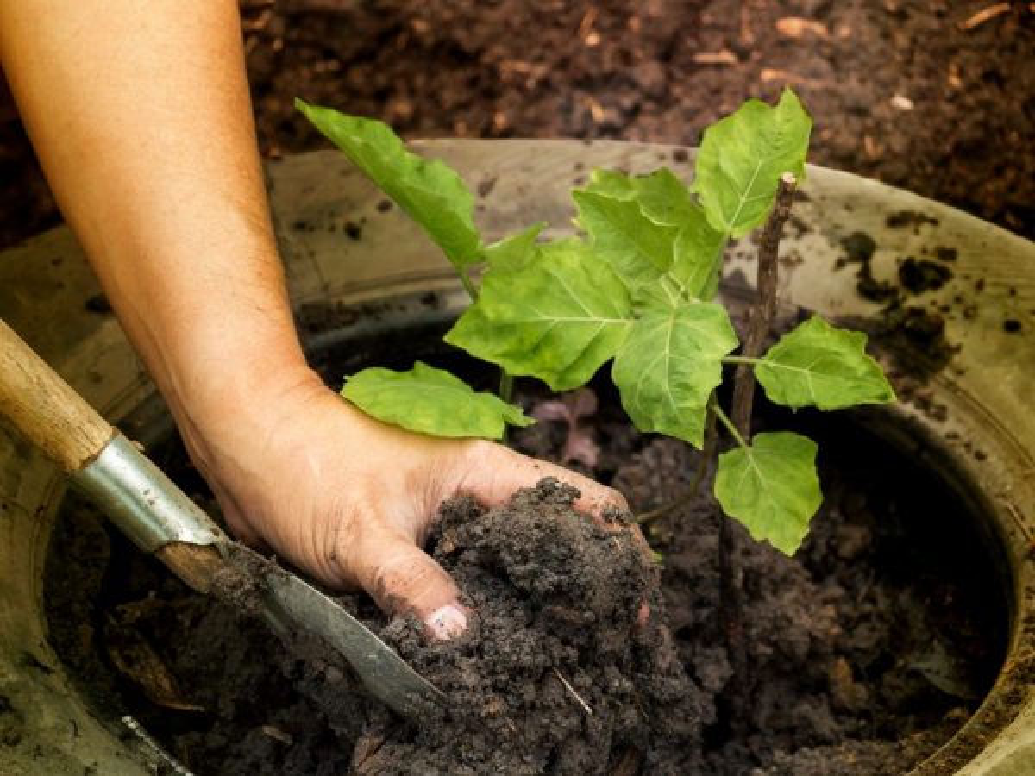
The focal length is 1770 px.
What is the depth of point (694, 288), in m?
0.583
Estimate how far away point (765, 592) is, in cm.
67.0
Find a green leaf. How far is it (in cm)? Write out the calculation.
Pixel: (432, 402)
Edges: (345, 385), (532, 423)
Size in pixels = sqrt((532 - 345)^2 + (423 - 385)^2) = 191 px
True size: about 6.2 cm
Distance = focal length * true size / size in pixels = 1770 * 6.2 / 191 = 57.5 cm
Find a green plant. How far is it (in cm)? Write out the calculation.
Pixel: (628, 307)
Edges: (297, 106), (892, 395)
Size in pixels = sqrt((892 - 297)^2 + (395 - 106)^2) = 661 px
True size: about 21.4 cm
Distance = focal length * true size / size in pixels = 1770 * 21.4 / 661 = 57.3 cm
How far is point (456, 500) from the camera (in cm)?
57.8
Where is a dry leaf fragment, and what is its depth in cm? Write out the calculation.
Pixel: (144, 666)
Edges: (106, 625), (190, 711)
Size in pixels = sqrt((190 - 106)^2 + (711 - 625)^2) = 120 px
True size: about 4.3 cm
Distance = focal length * true size / size in pixels = 1770 * 4.3 / 120 = 63.4 cm
